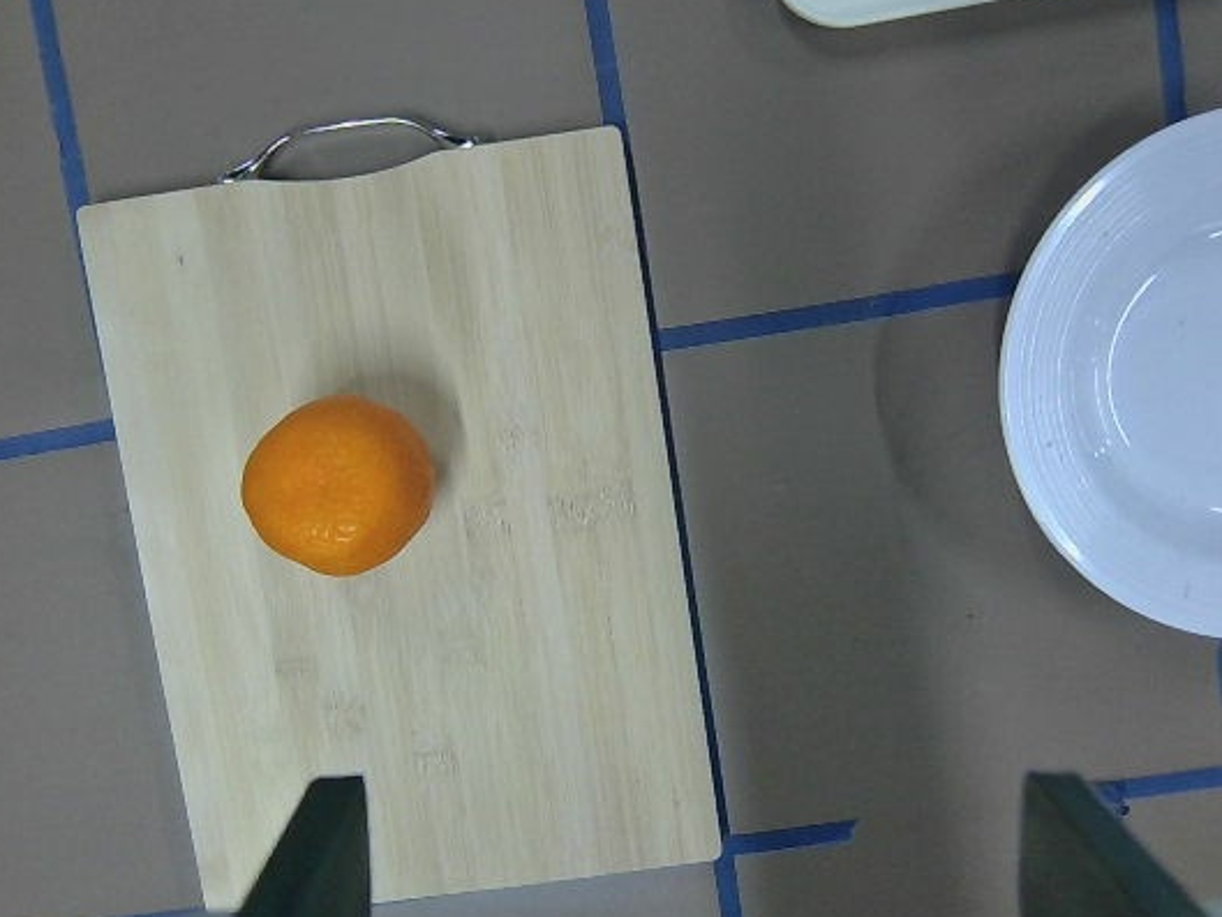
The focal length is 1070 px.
In terms of actual size, which is smaller: the orange located at (343, 476) or the bamboo cutting board located at (507, 680)? Answer in JSON.

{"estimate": "orange"}

Going by the photo, to move the orange located at (343, 476) to where the white round plate located at (1167, 345) is, would you go right or left? Answer in JSON.

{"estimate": "right"}

The spot occupied by the white round plate located at (1167, 345) is where the bamboo cutting board located at (507, 680) needs to end up; what move in the camera's left/right, up/down and forward/back directions gets it there? I need it in cm. Positive means right and down and forward. Answer in JSON.

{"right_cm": 29.2, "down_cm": -15.2, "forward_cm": -1.8}

In this photo, which way must the orange located at (343, 476) travel vertically to reach the bamboo cutting board located at (507, 680): up or down? Answer in JSON.

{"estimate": "down"}

